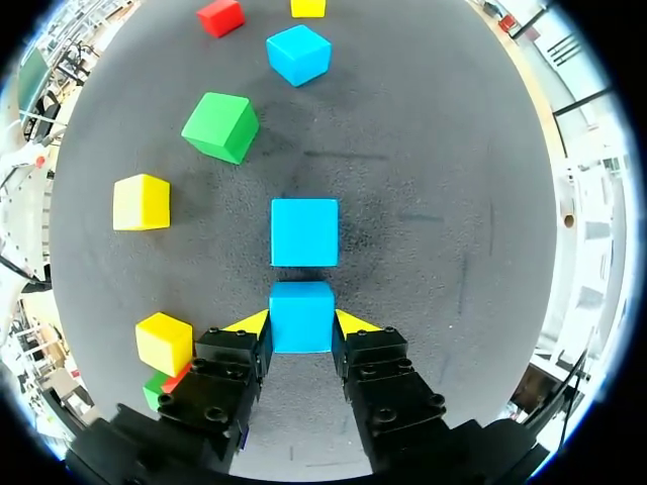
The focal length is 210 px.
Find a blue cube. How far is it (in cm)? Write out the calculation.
Position in the image: (301, 316)
Opposite edges: (270, 317), (334, 317)
Size in pixels = 334 − 270 = 64 px
Physical size ≈ 2.9 cm
Distance from the camera = focal length × physical size / size in pixels = 210 × 2.9 / 64 = 9.5 cm
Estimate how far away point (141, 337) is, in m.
0.091
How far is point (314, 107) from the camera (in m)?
0.121
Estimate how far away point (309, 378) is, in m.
0.124
